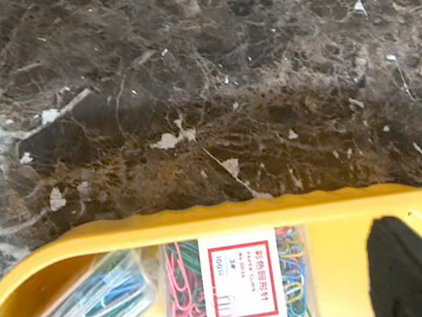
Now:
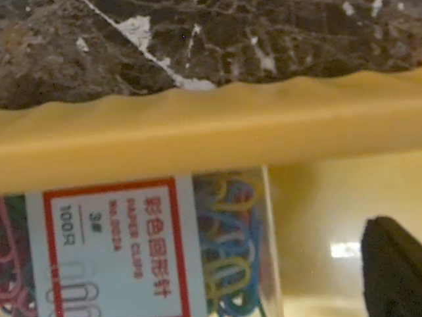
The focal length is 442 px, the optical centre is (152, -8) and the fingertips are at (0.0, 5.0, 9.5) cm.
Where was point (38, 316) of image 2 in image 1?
[206, 315]
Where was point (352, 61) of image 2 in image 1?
[340, 182]
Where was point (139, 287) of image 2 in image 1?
[253, 296]
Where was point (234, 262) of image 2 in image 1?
[295, 285]
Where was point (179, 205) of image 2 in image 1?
[270, 253]
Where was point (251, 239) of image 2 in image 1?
[302, 273]
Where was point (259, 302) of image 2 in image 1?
[307, 308]
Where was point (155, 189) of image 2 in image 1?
[259, 246]
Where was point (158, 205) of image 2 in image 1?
[261, 254]
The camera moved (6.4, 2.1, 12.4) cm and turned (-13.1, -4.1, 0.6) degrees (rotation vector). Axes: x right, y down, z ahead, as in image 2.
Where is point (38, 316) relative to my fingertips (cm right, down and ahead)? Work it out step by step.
In image 1: (206, 315)
Lens distortion: small
With the camera's turn undone = (206, 315) rotated by (13.1, 4.1, -0.6) degrees = (232, 182)
Parallax in x = 232 − 38 = 194 px
Pixels from centre = 232 − 152 = 80 px
Depth = (focal length × move right − pixels from centre × move ahead) ÷ parallax = (442 × 6.4 − 80 × 12.4) ÷ 194 = (2828.8 − 992) ÷ 194 = 1836.8 ÷ 194 = 9.5 cm
Right of the camera ≈ -2.5 cm
Down from the camera ≈ 6.5 cm
From the fingertips = (right, down, depth) − fingertips = (-2.5, 6.5, 9.5) − (0.0, 5.0, 9.5) = (-2.5, 1.5, 0.0) cm
Would closing now pinch that exact spot? maybe
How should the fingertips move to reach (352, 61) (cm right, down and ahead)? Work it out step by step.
In image 1: (340, 182)
Lens distortion: small, but non-square pixels can throw off triangulation
Depth ≈ 11.8 cm
Right of the camera = (x − centre x) × depth ÷ focal length = (352 − 152) × 11.8 ÷ 442 = 5.3 cm
Down from the camera = (y − centre y) × depth ÷ focal length = (61 − (-8)) × 11.8 ÷ 442 = 1.8 cm
From the fingertips = (right, down, depth) − fingertips = (5.3, 1.8, 11.8) − (0.0, 5.0, 9.5) = (5.3, -3.2, 2.3) cm
Would closing now pinch that exact spot? no
